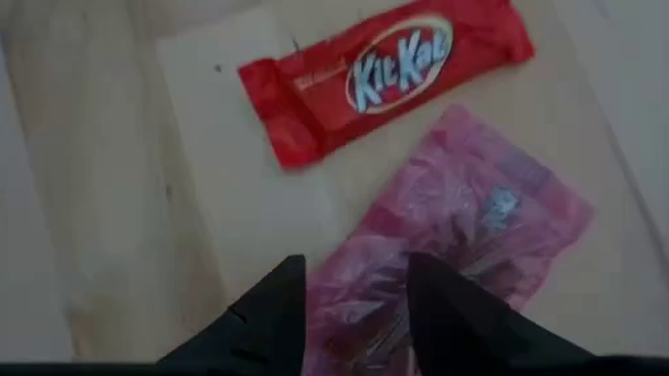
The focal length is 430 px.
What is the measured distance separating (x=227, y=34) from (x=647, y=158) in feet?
0.456

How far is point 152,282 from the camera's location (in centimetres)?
12.9

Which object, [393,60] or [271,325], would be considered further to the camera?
[393,60]

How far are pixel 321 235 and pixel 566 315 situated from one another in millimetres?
77

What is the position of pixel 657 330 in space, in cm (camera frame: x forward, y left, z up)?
(13.0, -9.5, -4.2)

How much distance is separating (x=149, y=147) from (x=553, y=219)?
127 millimetres

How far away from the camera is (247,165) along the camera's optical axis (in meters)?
0.136

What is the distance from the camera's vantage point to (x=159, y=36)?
0.142 meters

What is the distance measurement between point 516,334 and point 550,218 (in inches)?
3.05

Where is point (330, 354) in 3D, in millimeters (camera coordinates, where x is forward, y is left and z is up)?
(120, 1, -47)

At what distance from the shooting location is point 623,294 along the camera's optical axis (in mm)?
132

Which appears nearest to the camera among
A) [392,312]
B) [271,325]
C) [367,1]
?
[271,325]

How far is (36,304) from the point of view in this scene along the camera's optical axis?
0.127 m

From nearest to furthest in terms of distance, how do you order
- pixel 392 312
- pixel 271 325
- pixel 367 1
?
pixel 271 325 < pixel 392 312 < pixel 367 1

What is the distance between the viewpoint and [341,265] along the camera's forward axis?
0.124m

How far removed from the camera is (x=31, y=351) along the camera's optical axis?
0.125 m

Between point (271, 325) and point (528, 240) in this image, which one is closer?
point (271, 325)

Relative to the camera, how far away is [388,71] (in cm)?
13.3

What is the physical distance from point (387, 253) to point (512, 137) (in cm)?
5.5

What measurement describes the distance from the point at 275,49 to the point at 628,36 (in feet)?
0.376

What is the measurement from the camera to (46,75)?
0.456 feet

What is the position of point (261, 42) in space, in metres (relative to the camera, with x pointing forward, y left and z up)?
(0.142, 0.024, 0.048)

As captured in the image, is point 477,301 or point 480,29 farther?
point 480,29
